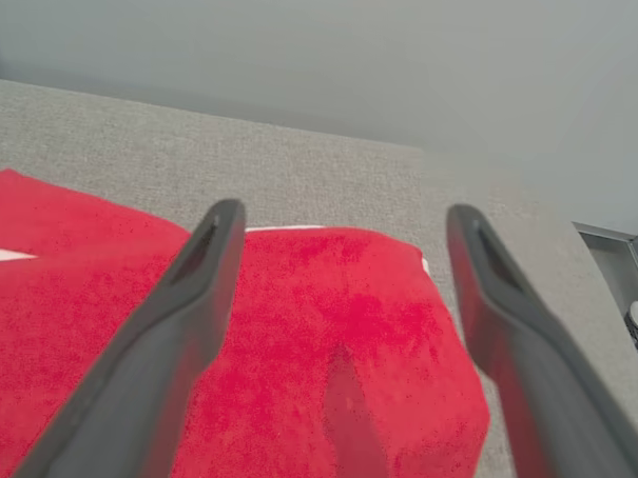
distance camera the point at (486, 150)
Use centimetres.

Close to 71.2 centimetres.

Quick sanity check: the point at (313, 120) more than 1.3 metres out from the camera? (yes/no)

No.

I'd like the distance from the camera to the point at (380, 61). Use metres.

The point at (380, 61) sits about 0.597 metres away.

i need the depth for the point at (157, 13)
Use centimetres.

The depth is 54.8 centimetres.

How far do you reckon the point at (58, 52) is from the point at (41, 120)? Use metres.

~0.367 metres

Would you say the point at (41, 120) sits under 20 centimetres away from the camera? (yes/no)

No.

